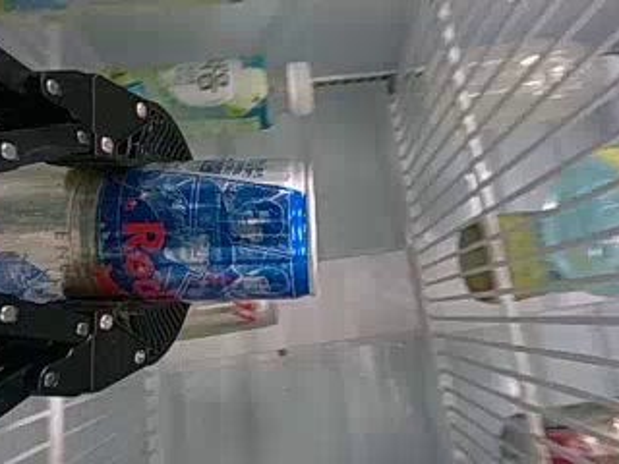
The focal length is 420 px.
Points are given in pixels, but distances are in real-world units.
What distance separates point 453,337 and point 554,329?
0.569 ft

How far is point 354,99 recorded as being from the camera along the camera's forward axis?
0.469 meters

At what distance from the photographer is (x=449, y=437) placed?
1.287 ft

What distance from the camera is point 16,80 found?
0.106m

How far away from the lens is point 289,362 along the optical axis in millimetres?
429

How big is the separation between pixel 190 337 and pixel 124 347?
0.490 feet

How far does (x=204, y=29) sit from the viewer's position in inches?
14.24

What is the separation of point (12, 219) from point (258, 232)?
0.269 ft

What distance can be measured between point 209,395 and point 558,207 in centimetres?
36.4

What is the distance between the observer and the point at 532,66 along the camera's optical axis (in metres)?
0.194

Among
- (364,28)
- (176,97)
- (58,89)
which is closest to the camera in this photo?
(58,89)

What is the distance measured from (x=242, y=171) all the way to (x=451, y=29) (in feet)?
0.732

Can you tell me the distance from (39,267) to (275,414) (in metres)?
0.332

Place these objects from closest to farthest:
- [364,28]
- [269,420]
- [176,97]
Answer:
1. [176,97]
2. [364,28]
3. [269,420]

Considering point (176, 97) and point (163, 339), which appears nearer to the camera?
point (163, 339)

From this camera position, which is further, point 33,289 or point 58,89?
point 33,289

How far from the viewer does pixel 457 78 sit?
0.287m

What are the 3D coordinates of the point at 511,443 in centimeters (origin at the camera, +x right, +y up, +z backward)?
(13.4, -14.1, -27.2)

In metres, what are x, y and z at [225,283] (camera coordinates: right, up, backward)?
(-0.029, -0.017, -0.145)

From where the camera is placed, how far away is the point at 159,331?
0.155 meters

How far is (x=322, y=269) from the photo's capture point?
0.436m

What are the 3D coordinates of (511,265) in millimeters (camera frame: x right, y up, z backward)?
(124, -21, -251)

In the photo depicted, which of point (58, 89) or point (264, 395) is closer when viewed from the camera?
point (58, 89)
